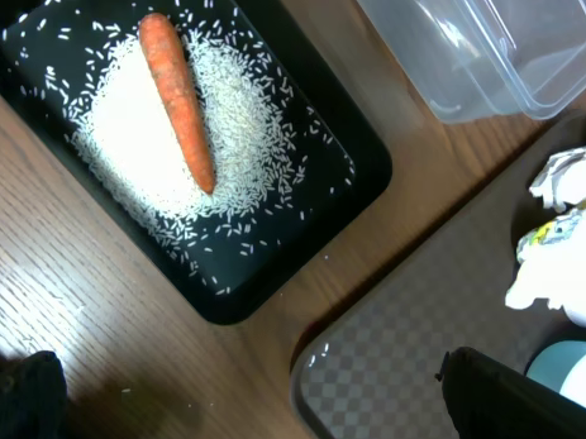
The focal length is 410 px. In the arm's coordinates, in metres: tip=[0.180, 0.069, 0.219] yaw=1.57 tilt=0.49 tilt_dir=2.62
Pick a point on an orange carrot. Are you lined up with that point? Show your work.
Orange carrot: at (162, 48)
Spot straight below the gripper: (173, 259)
Gap right in the picture ≈ -0.010 m
Gap up in the picture ≈ 0.149 m
Picture right, in the arm's axes = (cos(yaw), sin(yaw)) = (cos(1.57), sin(1.57)) = (0.001, 1.000)
Picture up, in the arm's axes = (-sin(yaw), cos(yaw)) = (-1.000, 0.001)
Move = gap right × picture right + gap up × picture up = -0.010 × (0.001, 1.000) + 0.149 × (-1.000, 0.001) = (-0.149, -0.010) m
New position = tip + move = (0.180, 0.069) + (-0.149, -0.010) = (0.031, 0.059) m
Length of the move = √((-0.149)² + (-0.010)²) = 0.149 m
Lined up (within 0.02 m)? 0.149 ≥ 0.02, so no
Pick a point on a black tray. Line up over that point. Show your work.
Black tray: at (347, 154)
Spot straight below the gripper: (173, 259)
Gap right in the picture ≈ 0.142 m
Gap up in the picture ≈ 0.086 m
Picture right, in the arm's axes = (cos(yaw), sin(yaw)) = (cos(1.57), sin(1.57)) = (0.001, 1.000)
Picture up, in the arm's axes = (-sin(yaw), cos(yaw)) = (-1.000, 0.001)
Move = gap right × picture right + gap up × picture up = 0.142 × (0.001, 1.000) + 0.086 × (-1.000, 0.001) = (-0.086, 0.142) m
New position = tip + move = (0.180, 0.069) + (-0.086, 0.142) = (0.094, 0.211) m
Length of the move = √((-0.086)² + 0.142²) = 0.166 m
Lined up to begin with (within 0.02 m)? 0.166 ≥ 0.02, so no
